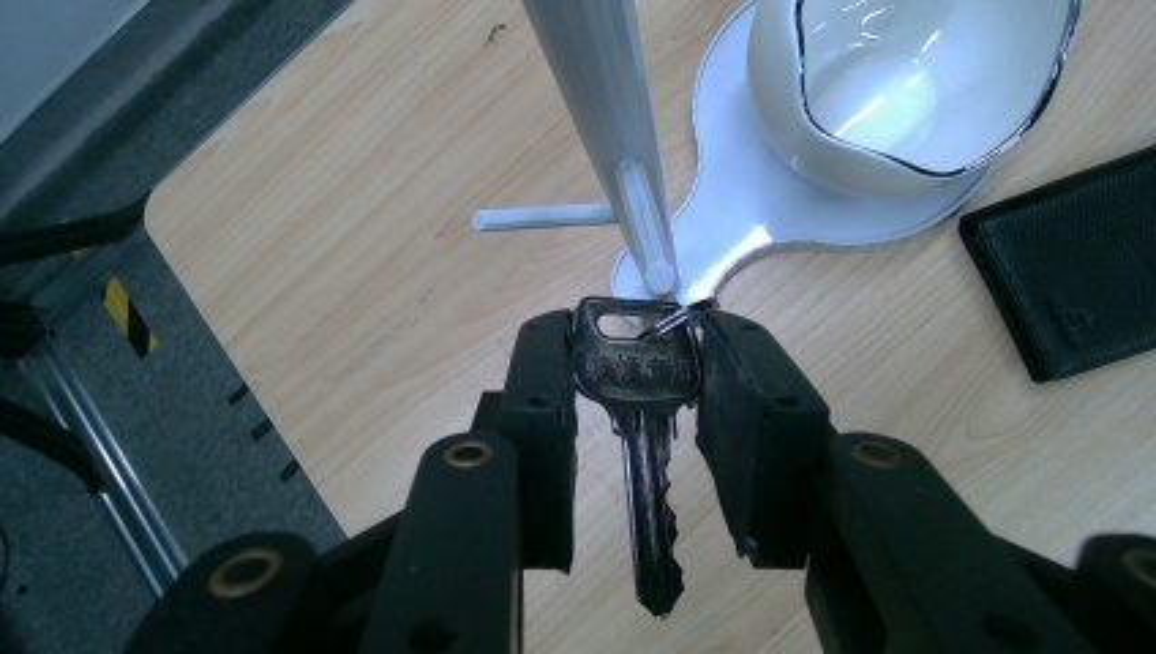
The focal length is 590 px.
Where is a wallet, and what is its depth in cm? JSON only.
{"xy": [1061, 241], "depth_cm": 29.5}
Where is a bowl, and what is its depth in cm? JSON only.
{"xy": [901, 85], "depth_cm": 32.0}
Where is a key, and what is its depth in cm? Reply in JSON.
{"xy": [636, 374], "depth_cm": 10.8}
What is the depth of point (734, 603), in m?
0.31
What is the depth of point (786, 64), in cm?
24.9
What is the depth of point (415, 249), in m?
0.38
